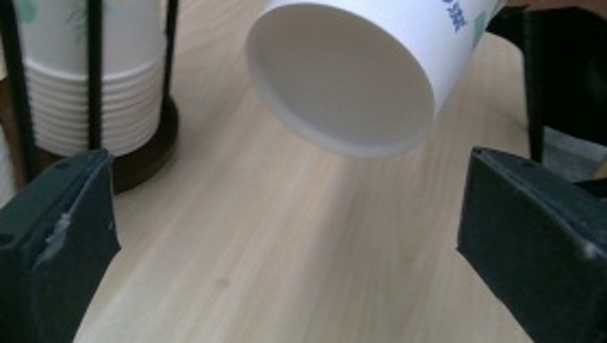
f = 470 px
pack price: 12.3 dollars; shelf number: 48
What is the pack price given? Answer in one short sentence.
The pack price is 12.3 dollars.
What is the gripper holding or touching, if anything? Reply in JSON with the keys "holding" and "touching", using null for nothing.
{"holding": null, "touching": null}
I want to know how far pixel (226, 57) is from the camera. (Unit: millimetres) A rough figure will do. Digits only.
344
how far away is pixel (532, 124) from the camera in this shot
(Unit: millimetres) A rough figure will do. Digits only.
391
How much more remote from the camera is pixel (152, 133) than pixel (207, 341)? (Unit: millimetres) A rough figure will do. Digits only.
53
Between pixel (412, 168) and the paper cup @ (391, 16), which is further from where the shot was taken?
pixel (412, 168)
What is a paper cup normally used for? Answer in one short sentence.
It is normally used for holding a drink.
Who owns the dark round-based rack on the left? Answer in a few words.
Can't tell from the photo.
